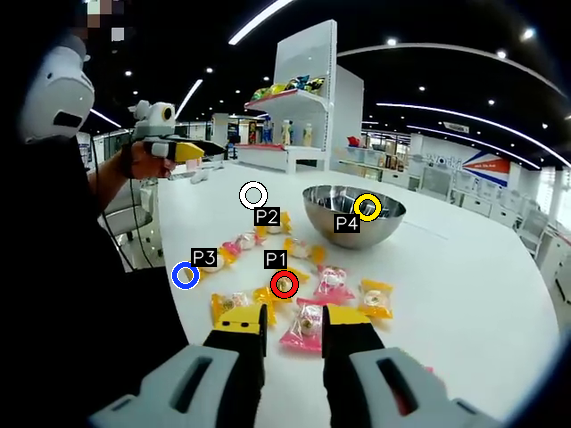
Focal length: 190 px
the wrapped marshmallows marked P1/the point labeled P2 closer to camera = wrapped marshmallows marked P1
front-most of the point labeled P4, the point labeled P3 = point labeled P3
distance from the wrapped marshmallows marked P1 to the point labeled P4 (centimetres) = 25
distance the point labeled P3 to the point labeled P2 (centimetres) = 43
